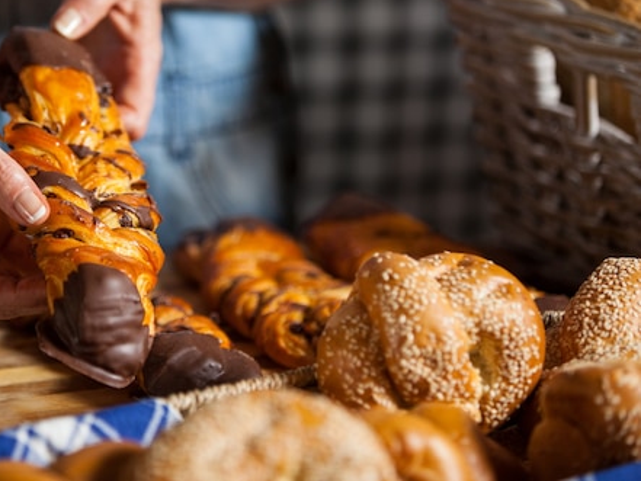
Question: how far away is the sesame seed bagel near column 433, row 336 from point column 390, row 381
Answer in millimeters. Return JSON.
Answer: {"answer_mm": 33}

Question: how far away is point column 567, row 38 from the braided bread loaf near column 83, row 205
Answer in millimeters. Return JSON.
Answer: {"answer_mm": 334}

Question: how far away is point column 74, row 74 from point column 173, row 204
Answer in millimeters. Return JSON.
Answer: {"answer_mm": 326}

Question: what is distance of the sesame seed bagel near column 433, row 336 to the camera
Answer in millimeters. Return JSON.
Answer: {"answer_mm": 818}

Question: What distance separates point column 567, row 38 from the camera, in millimeters? Return JSON.
Answer: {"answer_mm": 1042}

Question: From this vantage point, how far off is the braided bread loaf near column 83, row 205, in millimeters? Return JSON.
Answer: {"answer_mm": 932}

Question: Please tell me the depth of point column 390, row 381 as seen from the camera. Answer in millimeters. Return JSON.
Answer: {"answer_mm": 830}

